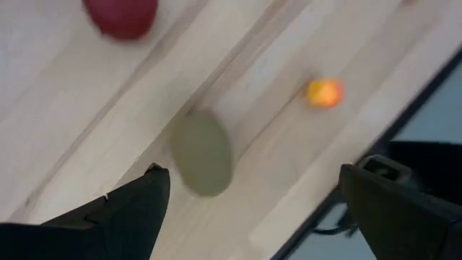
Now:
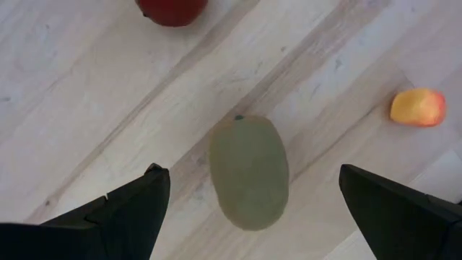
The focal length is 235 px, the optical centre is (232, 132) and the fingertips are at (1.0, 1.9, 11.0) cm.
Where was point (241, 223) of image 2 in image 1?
[202, 192]
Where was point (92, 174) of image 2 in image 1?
[68, 172]
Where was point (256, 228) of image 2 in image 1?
[213, 195]
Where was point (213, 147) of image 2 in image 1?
[173, 140]
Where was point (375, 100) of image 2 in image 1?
[293, 90]
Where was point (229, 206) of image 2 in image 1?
[191, 182]
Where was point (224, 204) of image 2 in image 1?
[187, 182]
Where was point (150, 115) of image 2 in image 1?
[115, 115]
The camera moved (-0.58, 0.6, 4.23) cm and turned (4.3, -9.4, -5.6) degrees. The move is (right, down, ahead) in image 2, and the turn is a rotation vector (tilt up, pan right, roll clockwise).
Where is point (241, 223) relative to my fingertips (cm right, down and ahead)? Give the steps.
In image 1: (202, 192)
Lens distortion: small
Without the rotation = (202, 192) rotated by (-4.3, 9.4, 5.6) degrees = (234, 209)
Parallax in y = 209 - 223 = -14 px
Pixels from centre = 209 - 132 = 77 px
Depth = (focal length * move down - pixels from centre * move ahead) / parallax = (235 * 0.6 - 77 * 4.23) / (-14) = (141 - 325.71) / (-14) = -184.71 / (-14) = 13.2 cm
Right of the camera = (x - centre x) * depth / focal length = (241 - 232) * 13.2 / 235 = 0.5 cm
Down from the camera = (y - centre y) * depth / focal length = (223 - 132) * 13.2 / 235 = 5.1 cm
Offset = (right, down, depth) - fingertips = (0.5, 5.1, 13.2) - (1.0, 1.9, 11.0) = (-0.5, 3.2, 2.2) cm
Between the fingers? no
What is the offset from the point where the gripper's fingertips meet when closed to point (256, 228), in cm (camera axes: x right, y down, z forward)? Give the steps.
In image 1: (213, 195)
Lens distortion: small
Without the rotation = (213, 195) rotated by (-4.3, 9.4, 5.6) degrees = (245, 214)
Parallax in y = 214 - 228 = -14 px
Pixels from centre = 214 - 132 = 82 px
Depth = (focal length * move down - pixels from centre * move ahead) / parallax = (235 * 0.6 - 82 * 4.23) / (-14) = (141 - 346.86) / (-14) = -205.86 / (-14) = 14.7 cm
Right of the camera = (x - centre x) * depth / focal length = (256 - 232) * 14.7 / 235 = 1.5 cm
Down from the camera = (y - centre y) * depth / focal length = (228 - 132) * 14.7 / 235 = 6.0 cm
Offset = (right, down, depth) - fingertips = (1.5, 6.0, 14.7) - (1.0, 1.9, 11.0) = (0.5, 4.1, 3.7) cm
Between the fingers? no
